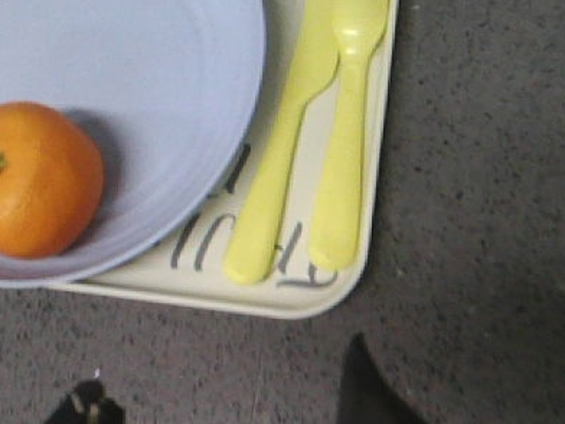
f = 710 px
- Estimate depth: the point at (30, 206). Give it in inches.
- Maybe 12 in.
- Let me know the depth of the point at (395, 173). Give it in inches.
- I'd say 13 in.
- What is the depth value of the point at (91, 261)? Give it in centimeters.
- About 32 cm from the camera.
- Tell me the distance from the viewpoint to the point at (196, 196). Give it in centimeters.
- The point at (196, 196) sits about 31 cm away.
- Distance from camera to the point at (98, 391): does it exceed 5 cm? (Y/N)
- Y
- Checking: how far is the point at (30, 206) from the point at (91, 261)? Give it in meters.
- It's about 0.04 m.
